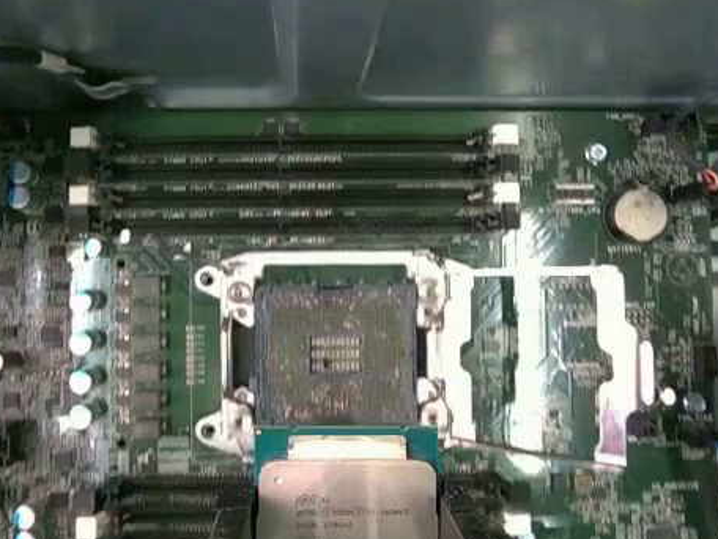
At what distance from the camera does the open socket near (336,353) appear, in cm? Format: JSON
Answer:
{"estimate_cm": 23.0}
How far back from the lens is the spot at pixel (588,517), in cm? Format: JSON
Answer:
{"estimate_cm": 23.9}
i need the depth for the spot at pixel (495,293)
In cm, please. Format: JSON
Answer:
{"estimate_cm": 23.8}
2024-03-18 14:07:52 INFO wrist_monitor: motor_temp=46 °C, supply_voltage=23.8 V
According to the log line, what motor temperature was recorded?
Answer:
The recorded motor temperature was 46 °C.
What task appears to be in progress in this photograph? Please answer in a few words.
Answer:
Installing or removing a processor
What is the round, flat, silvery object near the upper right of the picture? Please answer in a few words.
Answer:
A coin cell battery
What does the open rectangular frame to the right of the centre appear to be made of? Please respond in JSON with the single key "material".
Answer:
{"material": "metal"}
